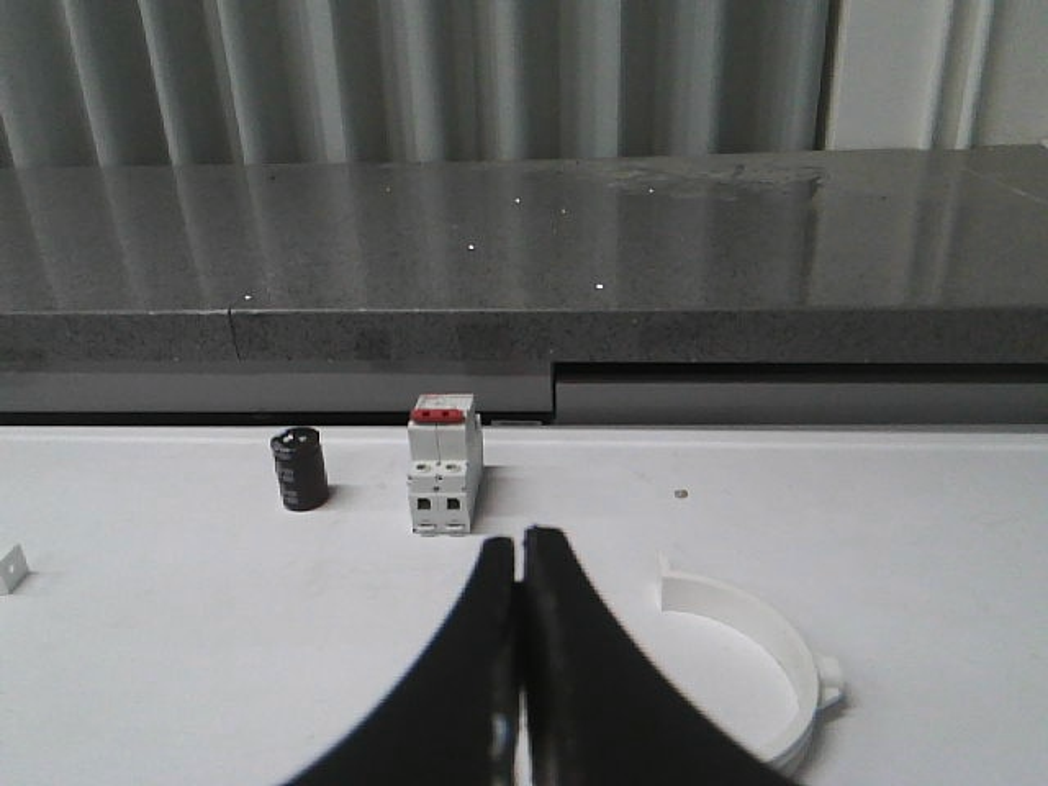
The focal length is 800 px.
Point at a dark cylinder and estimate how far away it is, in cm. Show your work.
Location: (297, 449)
Endpoints: (292, 428), (307, 510)
Size in pixels = sqrt((307 - 292)**2 + (510 - 428)**2) = 83 px
Physical size ~ 5.3 cm
Depth = focal length * physical size / size in pixels = 800 * 5.3 / 83 = 51.1 cm
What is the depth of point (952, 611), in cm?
41.1
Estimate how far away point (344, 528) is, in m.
0.497
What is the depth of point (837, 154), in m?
1.000
